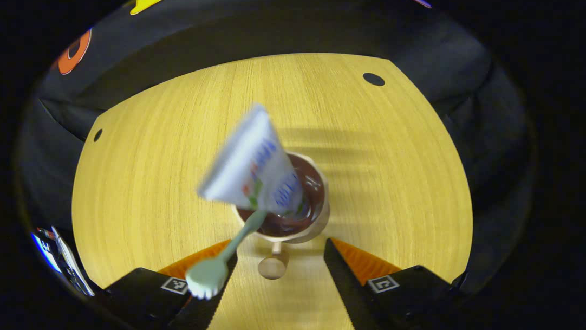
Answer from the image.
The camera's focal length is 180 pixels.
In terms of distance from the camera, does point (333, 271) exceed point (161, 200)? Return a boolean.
False
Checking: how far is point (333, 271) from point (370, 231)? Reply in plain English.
From point (333, 271) to point (370, 231) it is 16.7cm.
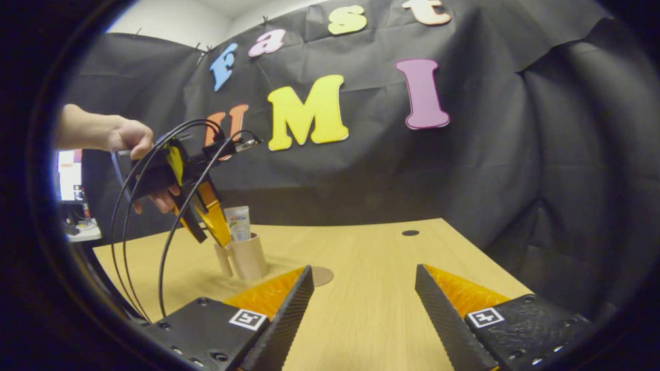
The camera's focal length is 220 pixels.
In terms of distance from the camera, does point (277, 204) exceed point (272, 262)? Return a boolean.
True
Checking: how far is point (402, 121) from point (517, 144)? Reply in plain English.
From point (402, 121) to point (517, 144) it is 43.3cm.
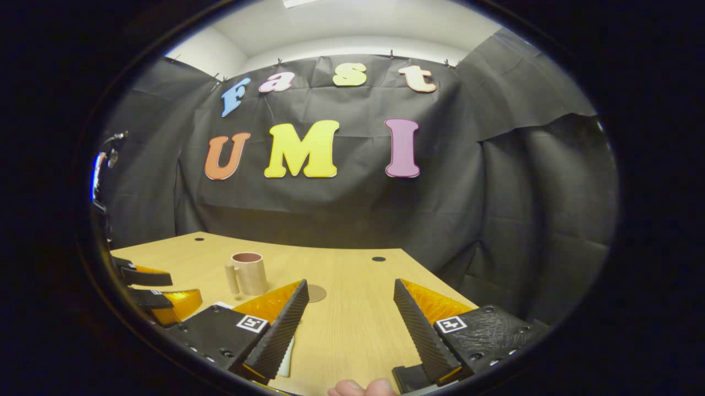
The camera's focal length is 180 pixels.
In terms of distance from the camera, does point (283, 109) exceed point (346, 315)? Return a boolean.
True
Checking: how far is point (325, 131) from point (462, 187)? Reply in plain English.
From point (325, 131) to point (462, 187) it is 71.2cm.
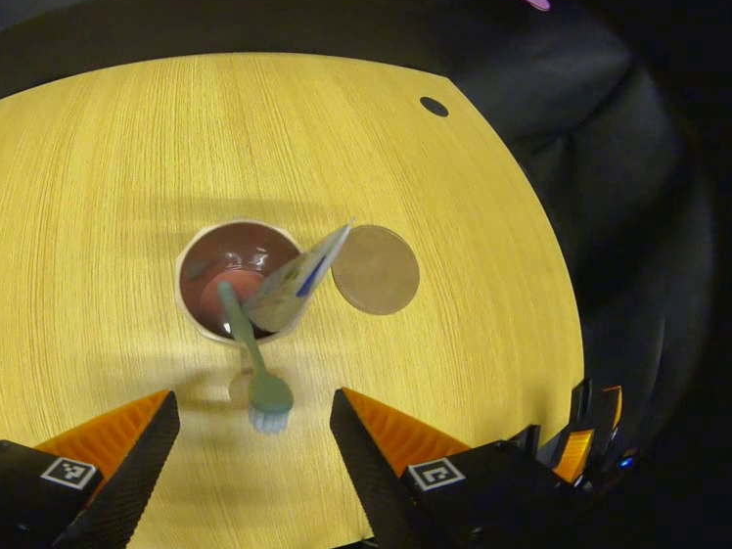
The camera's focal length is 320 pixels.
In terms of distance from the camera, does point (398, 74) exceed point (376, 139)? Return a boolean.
True
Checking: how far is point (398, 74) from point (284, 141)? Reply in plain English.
From point (398, 74) to point (284, 141) it is 41.0cm.
